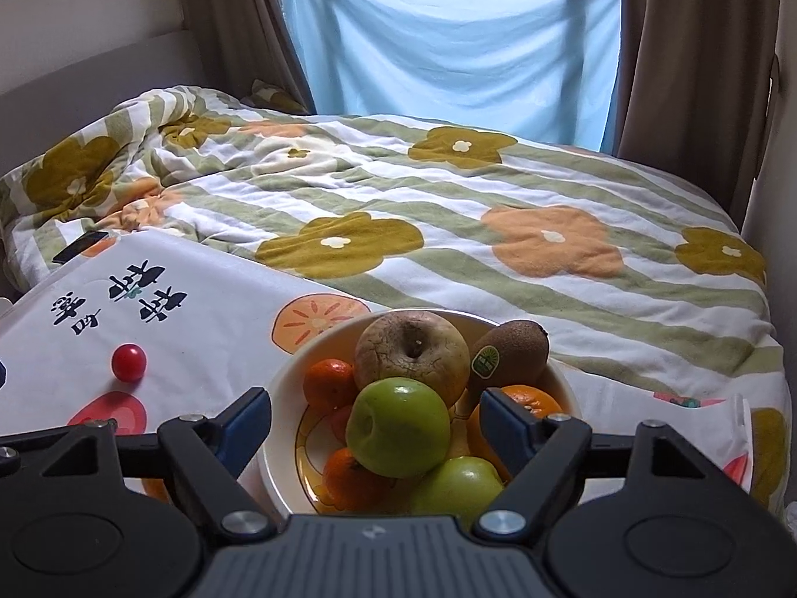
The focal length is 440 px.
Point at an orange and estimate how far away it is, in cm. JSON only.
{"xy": [331, 387], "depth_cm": 27.3}
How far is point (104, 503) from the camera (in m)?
0.054
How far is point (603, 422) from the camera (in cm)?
27.0
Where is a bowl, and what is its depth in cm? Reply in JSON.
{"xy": [298, 446], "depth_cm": 26.7}
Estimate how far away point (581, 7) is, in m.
1.075
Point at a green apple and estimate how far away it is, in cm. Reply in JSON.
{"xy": [399, 422], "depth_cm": 20.1}
